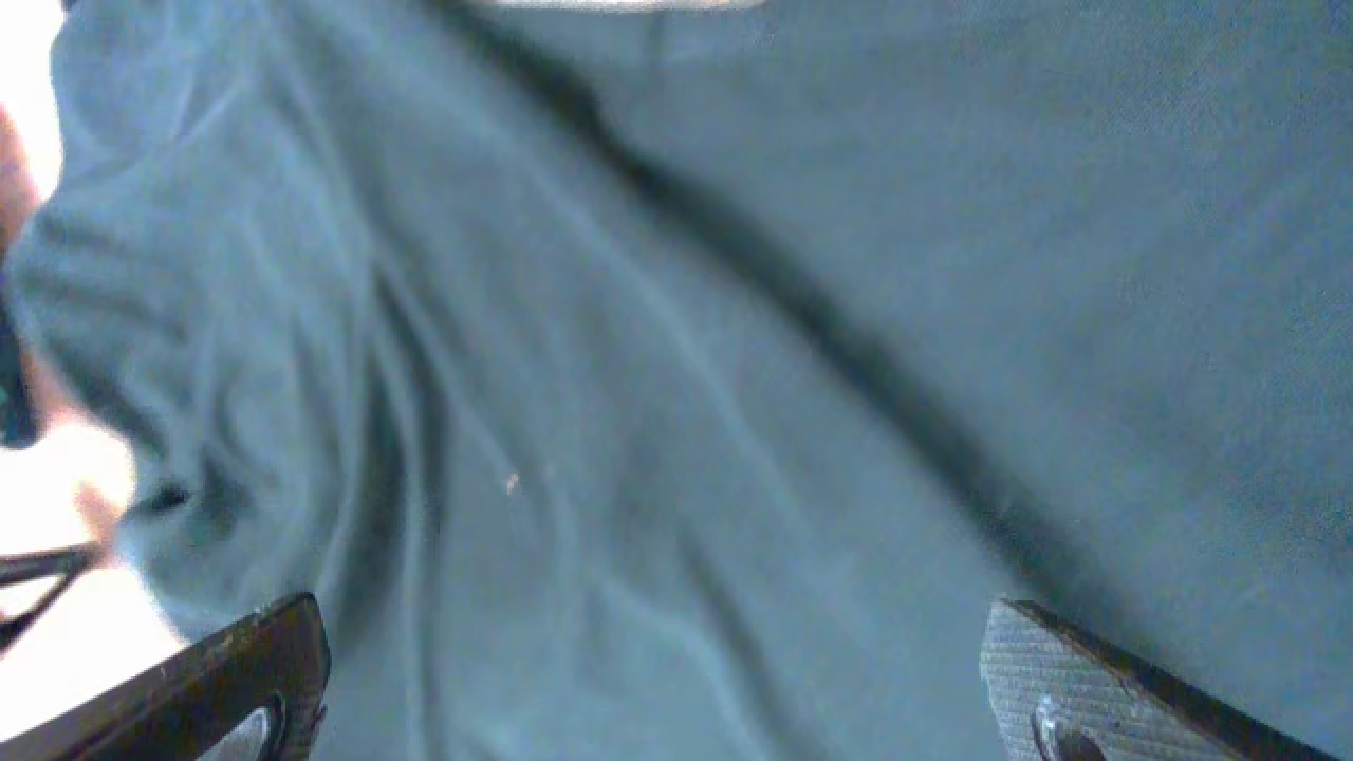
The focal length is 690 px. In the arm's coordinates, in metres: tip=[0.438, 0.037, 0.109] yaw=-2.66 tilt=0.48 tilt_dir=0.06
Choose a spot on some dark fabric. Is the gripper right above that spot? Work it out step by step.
Dark fabric: at (664, 345)
Going straight down, the gripper lands at: (846, 412)
Offset right in the picture ≈ -0.059 m
Offset up in the picture ≈ 0.014 m
Picture right, in the arm's axes = (cos(yaw), sin(yaw)) = (cos(-2.66), sin(-2.66)) = (-0.886, -0.463)
Picture up, in the arm's axes = (-sin(yaw), cos(yaw)) = (0.463, -0.886)
Move = offset right × picture right + offset up × picture up = -0.059 × (-0.886, -0.463) + 0.014 × (0.463, -0.886) = (0.059, 0.015) m
Target = tip + move = (0.438, 0.037) + (0.059, 0.015) = (0.497, 0.052) m
Length of the move = √(0.059² + 0.015²) = 0.061 m
Lined up (within 0.02 m)? 0.061 ≥ 0.02, so no
